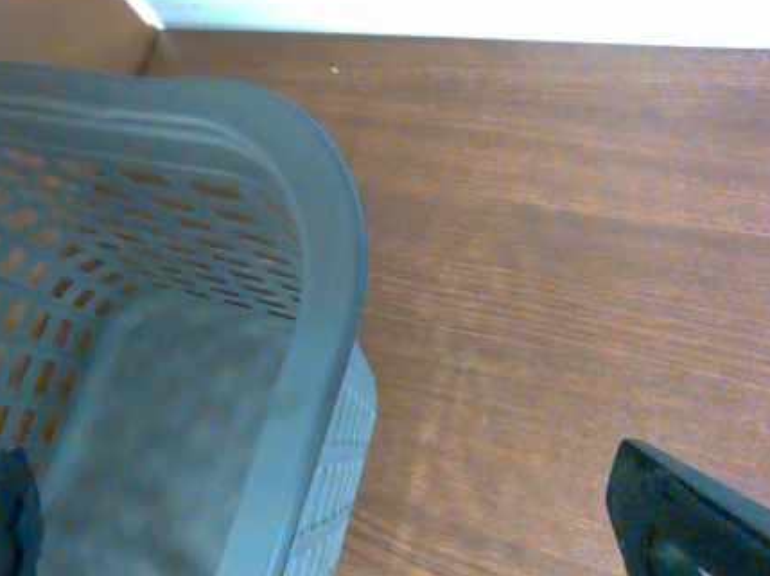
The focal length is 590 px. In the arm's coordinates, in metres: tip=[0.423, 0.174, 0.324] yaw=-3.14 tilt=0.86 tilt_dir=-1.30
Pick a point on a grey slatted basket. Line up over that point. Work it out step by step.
Grey slatted basket: pixel (291, 182)
Spot straight below the gripper: (467, 488)
Gap right in the picture ≈ -0.024 m
Gap up in the picture ≈ 0.082 m
Picture right, in the arm's axes = (cos(yaw), sin(yaw)) = (cos(-3.14), sin(-3.14)) = (-1.000, -0.002)
Picture up, in the arm's axes = (-sin(yaw), cos(yaw)) = (0.002, -1.000)
Move = gap right × picture right + gap up × picture up = -0.024 × (-1.000, -0.002) + 0.082 × (0.002, -1.000) = (0.024, -0.082) m
Target = tip + move = (0.423, 0.174) + (0.024, -0.082) = (0.447, 0.092) m
Length of the move = √(0.024² + (-0.082)²) = 0.085 m
Lined up to begin with (within 0.02 m)? 0.085 ≥ 0.02, so no
